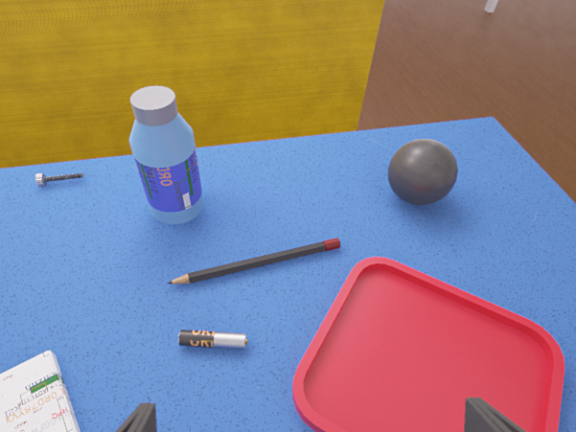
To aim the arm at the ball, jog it 0.114 metres right and 0.068 metres up.
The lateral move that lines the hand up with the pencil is 0.018 metres left.
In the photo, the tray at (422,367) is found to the right of the gripper.
